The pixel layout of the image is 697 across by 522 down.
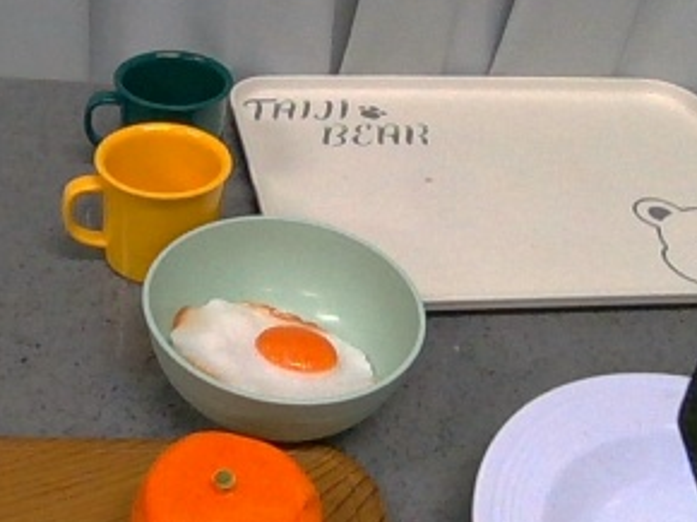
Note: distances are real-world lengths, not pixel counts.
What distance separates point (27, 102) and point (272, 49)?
193 millimetres

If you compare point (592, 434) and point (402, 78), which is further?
point (402, 78)

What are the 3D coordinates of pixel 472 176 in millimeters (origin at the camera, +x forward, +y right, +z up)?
(682, 83, 59)

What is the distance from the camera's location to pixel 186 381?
1.367 ft

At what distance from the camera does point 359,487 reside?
1.435ft

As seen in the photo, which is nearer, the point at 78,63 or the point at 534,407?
the point at 534,407

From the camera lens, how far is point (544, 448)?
1.484ft

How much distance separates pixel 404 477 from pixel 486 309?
5.45 inches

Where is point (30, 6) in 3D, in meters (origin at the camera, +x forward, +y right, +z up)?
(0.686, -0.238, 0.192)

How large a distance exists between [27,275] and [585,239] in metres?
0.351

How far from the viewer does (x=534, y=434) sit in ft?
1.497

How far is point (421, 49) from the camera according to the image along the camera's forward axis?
75.4cm

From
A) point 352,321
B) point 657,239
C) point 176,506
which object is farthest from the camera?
point 657,239

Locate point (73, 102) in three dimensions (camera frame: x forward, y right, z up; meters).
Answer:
(0.699, -0.207, 0.120)

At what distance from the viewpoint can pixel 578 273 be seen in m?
0.615

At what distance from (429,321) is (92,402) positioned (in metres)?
0.199

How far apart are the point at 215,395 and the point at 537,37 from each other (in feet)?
1.536

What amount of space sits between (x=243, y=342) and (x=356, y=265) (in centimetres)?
7.5

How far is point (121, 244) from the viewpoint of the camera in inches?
20.75

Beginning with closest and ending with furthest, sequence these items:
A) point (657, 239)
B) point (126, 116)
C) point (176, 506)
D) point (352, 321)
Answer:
1. point (176, 506)
2. point (352, 321)
3. point (126, 116)
4. point (657, 239)

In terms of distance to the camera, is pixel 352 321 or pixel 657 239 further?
pixel 657 239

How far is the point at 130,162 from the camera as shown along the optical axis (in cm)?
54.8

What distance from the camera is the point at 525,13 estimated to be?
747 millimetres
